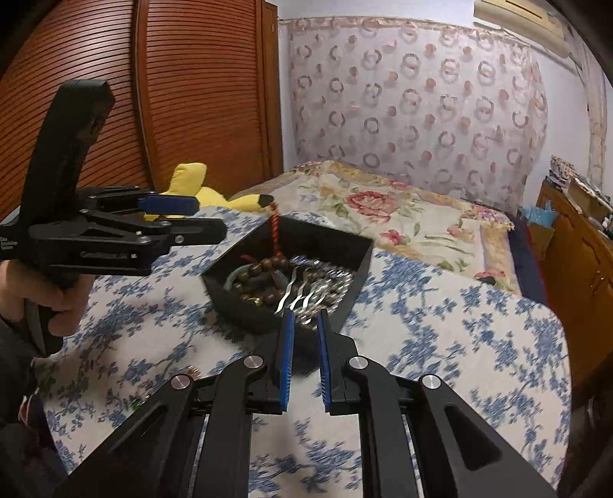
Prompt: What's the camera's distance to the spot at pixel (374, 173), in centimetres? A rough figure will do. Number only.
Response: 197

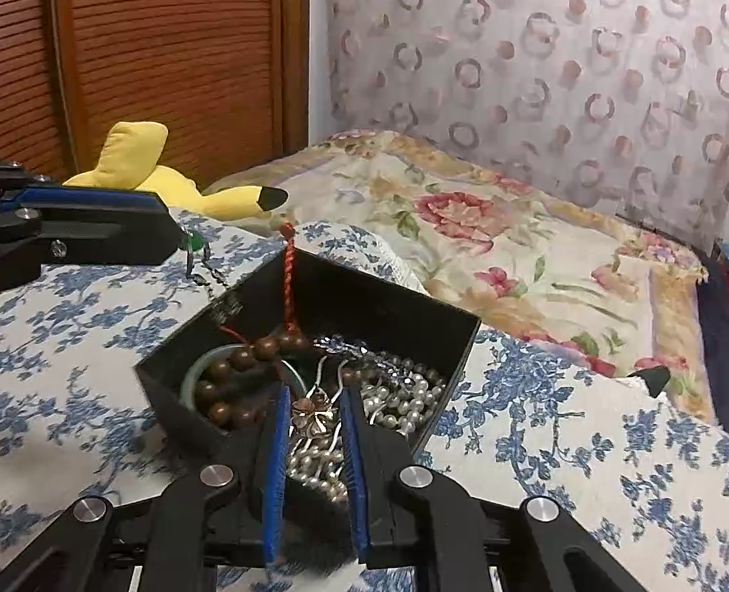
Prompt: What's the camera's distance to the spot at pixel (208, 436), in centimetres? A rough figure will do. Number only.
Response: 16

